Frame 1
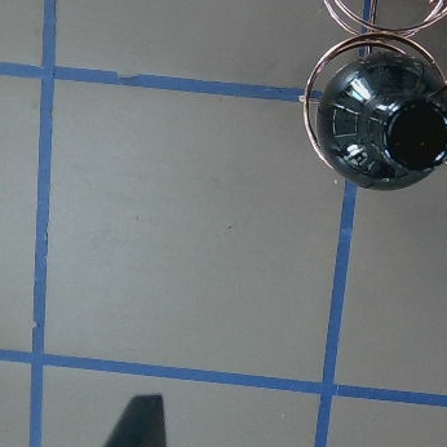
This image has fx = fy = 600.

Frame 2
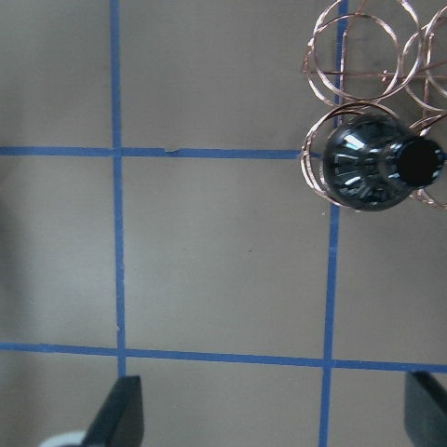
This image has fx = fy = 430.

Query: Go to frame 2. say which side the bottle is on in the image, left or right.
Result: right
